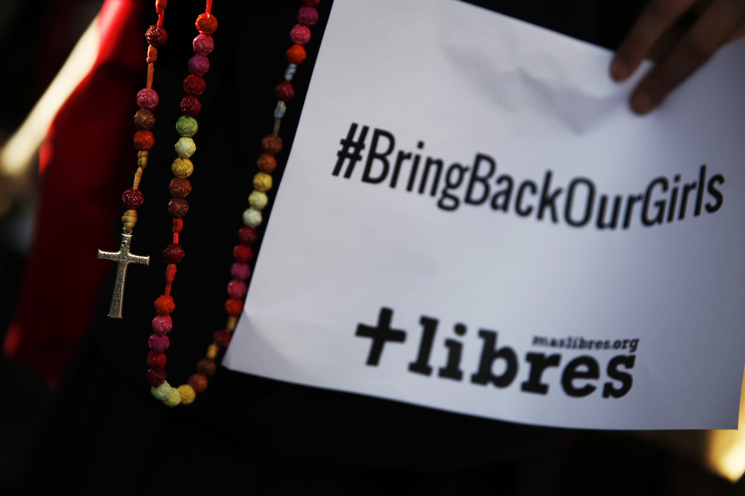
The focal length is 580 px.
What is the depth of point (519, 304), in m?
0.33
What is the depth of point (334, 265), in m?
0.32
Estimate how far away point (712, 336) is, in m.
0.34
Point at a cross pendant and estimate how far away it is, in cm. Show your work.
Location: (121, 270)
Opposite edges: (114, 317), (126, 233)
Apparent size = √((126 − 114)² + (317 − 233)²) = 85 px
Physical size ≈ 4.4 cm
Distance from the camera = focal length × physical size / apparent size = 580 × 4.4 / 85 = 30.0 cm
